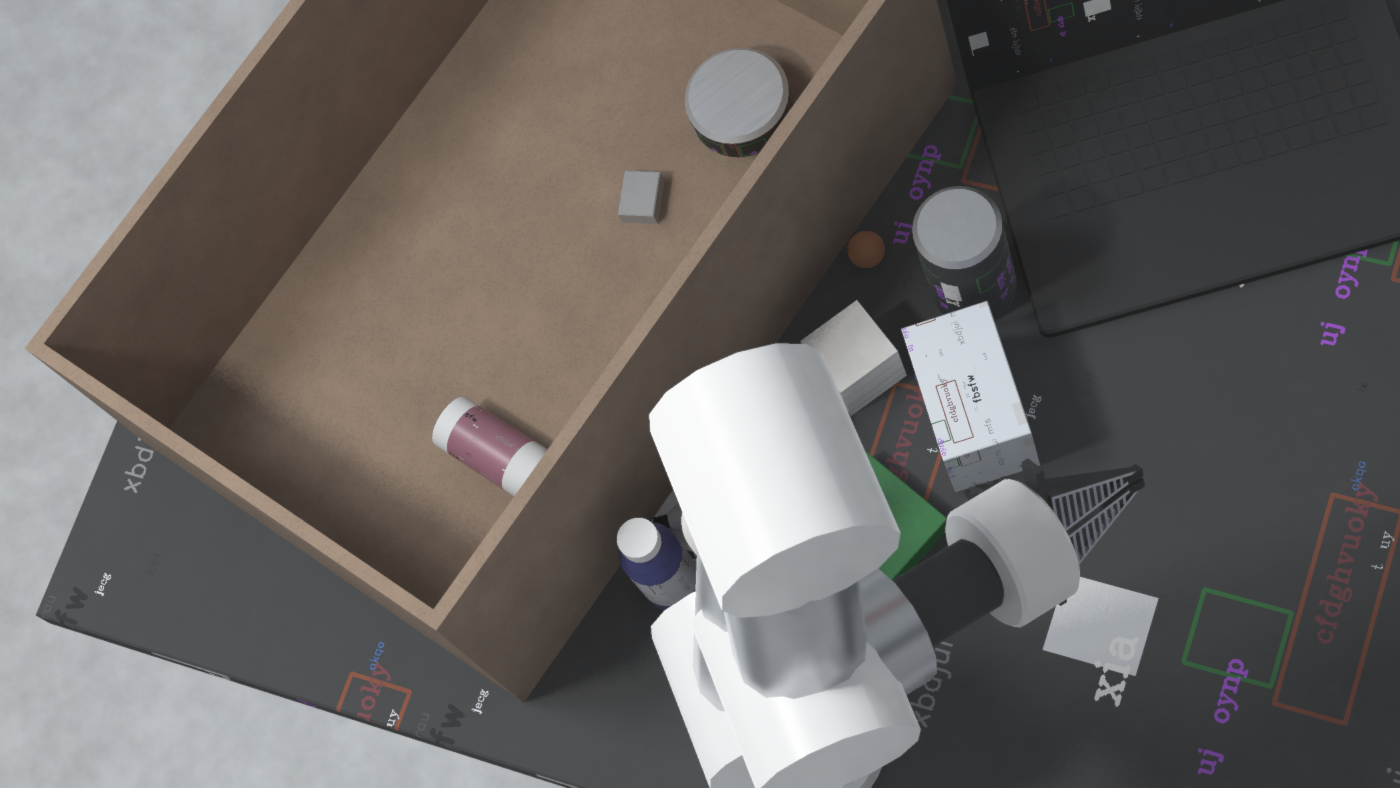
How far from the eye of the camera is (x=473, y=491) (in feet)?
6.531

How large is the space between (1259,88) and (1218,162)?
0.069 meters

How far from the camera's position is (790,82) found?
2055 mm

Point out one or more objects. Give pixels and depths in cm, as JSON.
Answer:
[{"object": "block", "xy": [857, 356], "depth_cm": 190.8}, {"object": "can", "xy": [737, 101], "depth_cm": 201.9}]

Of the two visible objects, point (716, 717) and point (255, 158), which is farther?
point (255, 158)

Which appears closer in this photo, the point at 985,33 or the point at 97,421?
the point at 985,33

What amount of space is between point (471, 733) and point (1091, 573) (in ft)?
1.586

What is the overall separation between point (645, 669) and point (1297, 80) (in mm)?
676

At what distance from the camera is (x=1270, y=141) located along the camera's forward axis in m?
1.940

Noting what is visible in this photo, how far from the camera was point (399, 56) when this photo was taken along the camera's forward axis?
206.9 centimetres

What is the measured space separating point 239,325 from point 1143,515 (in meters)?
0.749

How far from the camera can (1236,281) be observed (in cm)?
191.1

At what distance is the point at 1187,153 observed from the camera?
6.401ft

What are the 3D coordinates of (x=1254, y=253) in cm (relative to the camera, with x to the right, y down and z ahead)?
(41.9, -10.6, 191.3)

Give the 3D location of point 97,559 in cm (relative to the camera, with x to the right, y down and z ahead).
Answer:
(-48.6, 13.4, 204.2)

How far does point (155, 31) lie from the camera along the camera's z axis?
3.223 meters

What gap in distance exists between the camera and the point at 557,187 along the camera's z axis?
81.36 inches

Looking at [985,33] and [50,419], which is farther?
[50,419]
